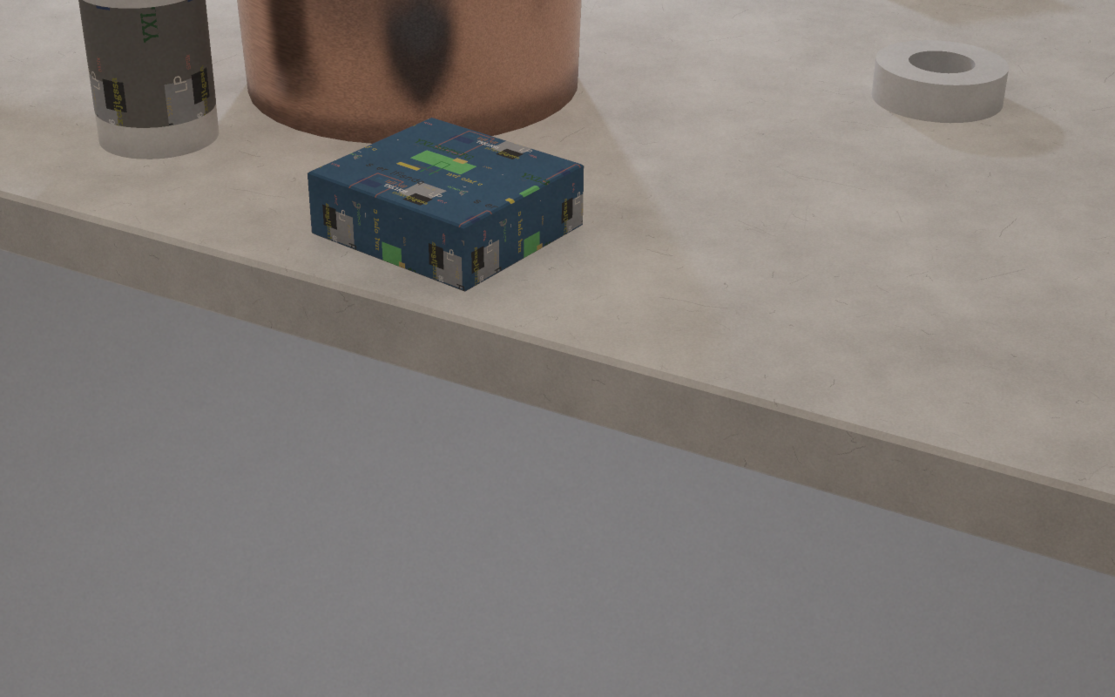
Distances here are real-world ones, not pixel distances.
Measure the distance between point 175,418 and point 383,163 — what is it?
1.46 m

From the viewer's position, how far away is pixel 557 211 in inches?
25.33

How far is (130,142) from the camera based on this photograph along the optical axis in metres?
0.71

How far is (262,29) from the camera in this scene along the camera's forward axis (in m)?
0.74

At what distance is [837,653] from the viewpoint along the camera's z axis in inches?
65.30

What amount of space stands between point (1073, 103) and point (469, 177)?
330mm

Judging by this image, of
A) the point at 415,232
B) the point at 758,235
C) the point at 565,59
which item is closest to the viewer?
the point at 415,232

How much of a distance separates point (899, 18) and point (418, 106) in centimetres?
31.6

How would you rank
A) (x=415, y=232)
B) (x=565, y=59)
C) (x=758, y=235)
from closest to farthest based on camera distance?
(x=415, y=232) → (x=758, y=235) → (x=565, y=59)

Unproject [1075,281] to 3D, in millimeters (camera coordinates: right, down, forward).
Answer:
(201, -26, 623)

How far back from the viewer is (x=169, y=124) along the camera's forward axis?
712mm

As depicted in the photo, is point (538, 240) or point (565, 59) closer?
point (538, 240)

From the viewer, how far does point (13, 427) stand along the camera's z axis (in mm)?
2017

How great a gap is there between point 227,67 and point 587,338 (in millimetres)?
331

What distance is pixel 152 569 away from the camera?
1.77 m

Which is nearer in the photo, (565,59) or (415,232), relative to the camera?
(415,232)

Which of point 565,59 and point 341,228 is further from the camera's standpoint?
point 565,59

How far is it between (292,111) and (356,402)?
134.8cm

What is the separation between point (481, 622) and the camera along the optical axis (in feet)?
5.57

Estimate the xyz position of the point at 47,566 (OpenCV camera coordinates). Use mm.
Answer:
(-563, 241, 1772)

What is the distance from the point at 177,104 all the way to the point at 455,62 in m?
0.12

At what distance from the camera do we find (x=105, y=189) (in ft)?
2.26

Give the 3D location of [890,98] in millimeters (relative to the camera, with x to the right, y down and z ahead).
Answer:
(161, -121, 773)
